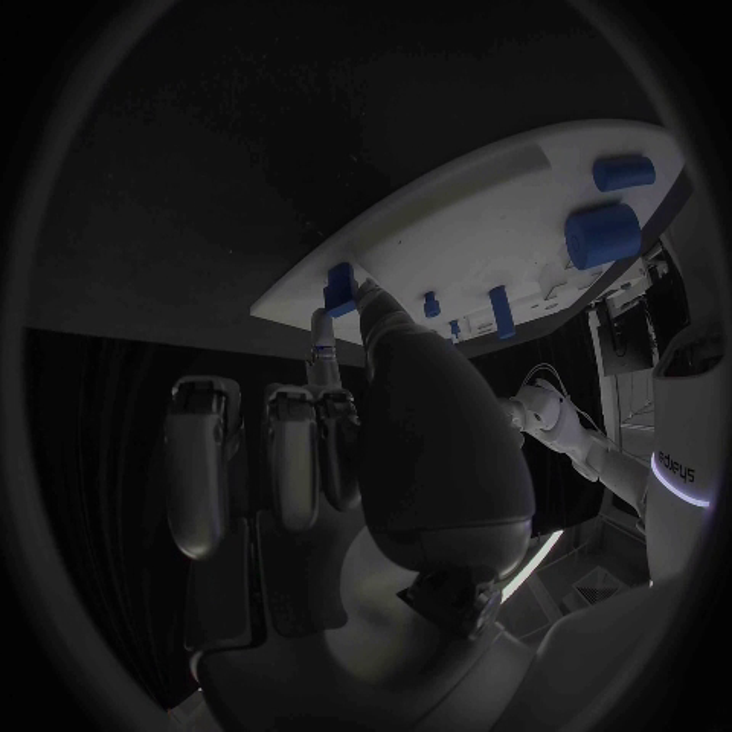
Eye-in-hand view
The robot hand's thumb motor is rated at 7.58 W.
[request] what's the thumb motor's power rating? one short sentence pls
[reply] The thumb motor is rated at 7.58 W.
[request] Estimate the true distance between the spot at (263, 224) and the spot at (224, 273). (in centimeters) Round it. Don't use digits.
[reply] Five centimetres
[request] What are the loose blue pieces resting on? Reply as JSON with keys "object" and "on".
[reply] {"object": "blue pieces", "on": "white table"}
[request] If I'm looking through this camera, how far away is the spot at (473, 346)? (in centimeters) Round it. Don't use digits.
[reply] Fifty-three centimetres
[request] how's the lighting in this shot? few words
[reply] Very dim, dark around the edges
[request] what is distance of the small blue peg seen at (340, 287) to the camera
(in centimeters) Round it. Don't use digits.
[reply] Thirteen centimetres
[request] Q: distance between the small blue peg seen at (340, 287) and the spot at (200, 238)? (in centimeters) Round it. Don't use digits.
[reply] Nine centimetres
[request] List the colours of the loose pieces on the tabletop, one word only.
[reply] blue
